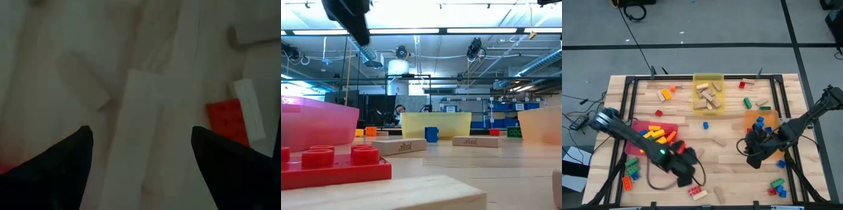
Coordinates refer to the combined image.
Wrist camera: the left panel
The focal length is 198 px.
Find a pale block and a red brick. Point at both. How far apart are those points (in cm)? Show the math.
Pale block: pixel (248, 107), depth ≈ 22.7 cm
Red brick: pixel (227, 121), depth ≈ 22.5 cm
Offset in the image plane ≈ 3.1 cm
Depth offset = 22.7 - 22.5 = 0.2 cm
Distance = sqrt(offset in the image plane^2 + depth offset^2) = sqrt(3.1^2 + 0.2^2) = 3.1 cm
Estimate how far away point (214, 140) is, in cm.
8.5
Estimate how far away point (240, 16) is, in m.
0.25
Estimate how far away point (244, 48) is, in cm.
24.7
